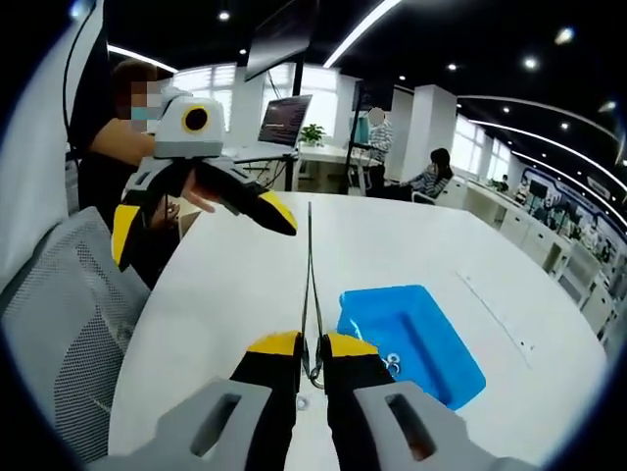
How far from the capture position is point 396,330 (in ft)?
0.782

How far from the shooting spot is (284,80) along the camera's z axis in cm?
332.4

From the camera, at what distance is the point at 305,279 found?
31.6 centimetres

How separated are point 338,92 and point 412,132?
1780 mm

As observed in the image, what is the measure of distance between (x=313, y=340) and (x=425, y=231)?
0.485 meters

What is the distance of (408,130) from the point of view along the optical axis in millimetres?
3904

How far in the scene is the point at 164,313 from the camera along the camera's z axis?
0.208 metres

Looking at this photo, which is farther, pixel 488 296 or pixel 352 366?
pixel 488 296

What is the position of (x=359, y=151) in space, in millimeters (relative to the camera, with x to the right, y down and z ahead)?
(474, -939, 2047)

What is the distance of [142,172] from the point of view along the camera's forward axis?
12.8 centimetres

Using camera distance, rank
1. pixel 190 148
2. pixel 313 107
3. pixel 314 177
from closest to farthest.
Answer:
pixel 190 148 < pixel 314 177 < pixel 313 107

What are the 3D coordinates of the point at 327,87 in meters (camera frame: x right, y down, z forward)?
(0.270, -3.158, 3.483)

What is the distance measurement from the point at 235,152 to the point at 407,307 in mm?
758

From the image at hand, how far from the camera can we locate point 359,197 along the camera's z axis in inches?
28.98

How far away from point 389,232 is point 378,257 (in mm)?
140

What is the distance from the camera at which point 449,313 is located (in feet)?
0.881

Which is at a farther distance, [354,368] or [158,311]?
[158,311]

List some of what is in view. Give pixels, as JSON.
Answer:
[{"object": "chair", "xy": [59, 325]}]
